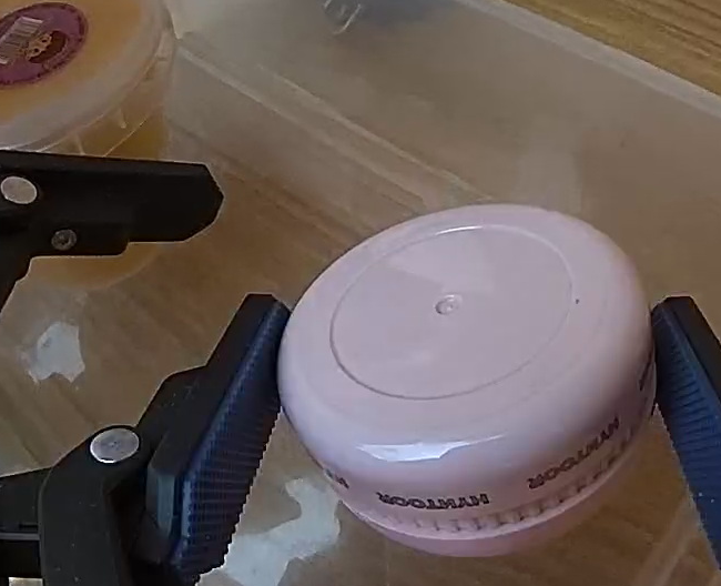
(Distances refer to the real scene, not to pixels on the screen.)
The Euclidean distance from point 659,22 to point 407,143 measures 4 inches.
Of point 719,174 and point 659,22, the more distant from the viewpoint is point 659,22.
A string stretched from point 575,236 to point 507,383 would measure 1 inch.
